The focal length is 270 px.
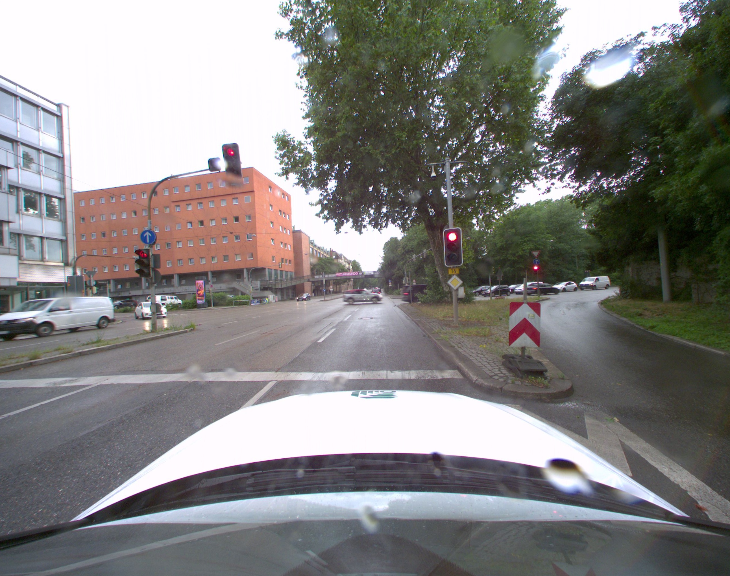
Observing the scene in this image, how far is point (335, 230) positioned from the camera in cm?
1866

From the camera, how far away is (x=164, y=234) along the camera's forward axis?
60679 millimetres

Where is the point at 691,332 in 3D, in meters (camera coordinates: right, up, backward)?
(10.11, -1.36, -8.31)

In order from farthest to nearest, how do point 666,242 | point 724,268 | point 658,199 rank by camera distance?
point 666,242, point 724,268, point 658,199

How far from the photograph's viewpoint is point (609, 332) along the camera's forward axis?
354 inches

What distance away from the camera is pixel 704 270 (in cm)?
1334

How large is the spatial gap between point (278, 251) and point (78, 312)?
5157cm

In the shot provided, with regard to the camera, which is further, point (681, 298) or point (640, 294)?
point (640, 294)

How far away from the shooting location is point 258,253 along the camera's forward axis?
2247 inches

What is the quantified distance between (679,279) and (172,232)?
7590cm

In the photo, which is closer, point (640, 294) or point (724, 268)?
point (724, 268)

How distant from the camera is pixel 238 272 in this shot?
60959 mm

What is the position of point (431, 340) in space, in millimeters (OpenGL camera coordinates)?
(1862, -1472, -7683)

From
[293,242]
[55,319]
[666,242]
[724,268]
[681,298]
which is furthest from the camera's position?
[293,242]

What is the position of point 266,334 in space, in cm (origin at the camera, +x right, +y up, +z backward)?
(-358, -167, -1003)

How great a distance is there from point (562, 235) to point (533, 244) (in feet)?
70.5

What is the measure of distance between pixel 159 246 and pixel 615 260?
7603 centimetres

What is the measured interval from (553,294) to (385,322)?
29.9 metres

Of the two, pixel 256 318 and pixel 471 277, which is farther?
pixel 471 277

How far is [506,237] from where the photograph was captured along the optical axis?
59366 millimetres

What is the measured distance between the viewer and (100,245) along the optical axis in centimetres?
6373

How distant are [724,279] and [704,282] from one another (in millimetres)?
5837

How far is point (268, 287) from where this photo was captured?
57315 millimetres
